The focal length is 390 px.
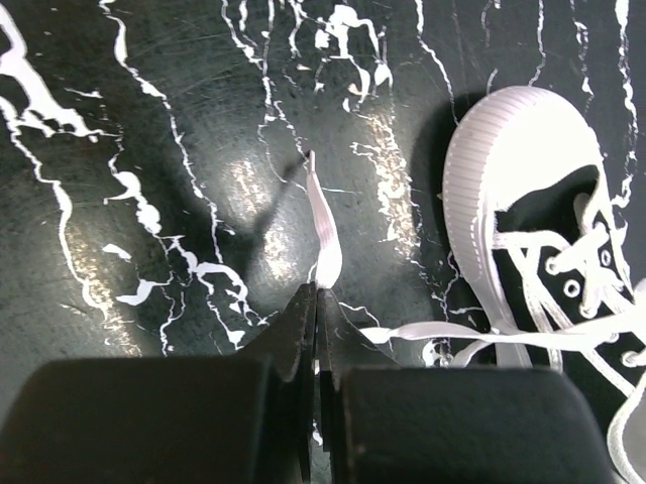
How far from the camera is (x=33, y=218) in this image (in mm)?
152

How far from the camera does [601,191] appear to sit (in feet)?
0.686

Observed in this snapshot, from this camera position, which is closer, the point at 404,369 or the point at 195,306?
the point at 404,369

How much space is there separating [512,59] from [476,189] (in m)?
0.087

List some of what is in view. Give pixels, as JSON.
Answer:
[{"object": "white lace", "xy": [323, 222]}]

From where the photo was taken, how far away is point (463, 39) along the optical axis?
20.4 cm

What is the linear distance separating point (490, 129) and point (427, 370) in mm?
179

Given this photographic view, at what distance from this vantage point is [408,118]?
20.2 centimetres

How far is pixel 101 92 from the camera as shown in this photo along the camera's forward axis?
15.0 cm

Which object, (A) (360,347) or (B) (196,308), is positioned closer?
(A) (360,347)

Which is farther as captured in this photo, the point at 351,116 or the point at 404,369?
the point at 351,116

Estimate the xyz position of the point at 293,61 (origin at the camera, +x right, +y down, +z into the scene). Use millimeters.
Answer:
(-14, -82, 175)

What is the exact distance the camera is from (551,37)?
0.739 ft

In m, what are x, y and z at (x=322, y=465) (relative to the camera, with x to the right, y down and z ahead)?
(0.000, 0.042, 0.074)

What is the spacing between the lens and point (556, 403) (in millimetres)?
33

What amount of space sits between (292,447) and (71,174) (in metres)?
0.144

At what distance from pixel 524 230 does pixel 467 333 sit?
3.04 inches

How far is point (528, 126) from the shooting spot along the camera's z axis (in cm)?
18.5
